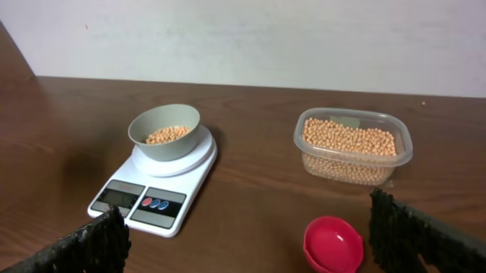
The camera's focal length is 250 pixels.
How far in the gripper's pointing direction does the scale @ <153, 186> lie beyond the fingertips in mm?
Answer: 242 mm
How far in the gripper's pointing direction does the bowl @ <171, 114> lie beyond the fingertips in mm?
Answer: 358 mm
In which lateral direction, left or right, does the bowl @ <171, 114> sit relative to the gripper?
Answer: Left
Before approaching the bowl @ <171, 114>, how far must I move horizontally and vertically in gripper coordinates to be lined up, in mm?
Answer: 131 mm to the left and 84 mm down
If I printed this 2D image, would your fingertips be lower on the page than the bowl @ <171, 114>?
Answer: Yes
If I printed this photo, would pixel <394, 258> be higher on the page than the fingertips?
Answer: No
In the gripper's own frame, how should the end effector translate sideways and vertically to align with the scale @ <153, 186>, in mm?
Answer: 138 mm to the left and 161 mm down
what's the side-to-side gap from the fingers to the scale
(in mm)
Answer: 138 mm to the left
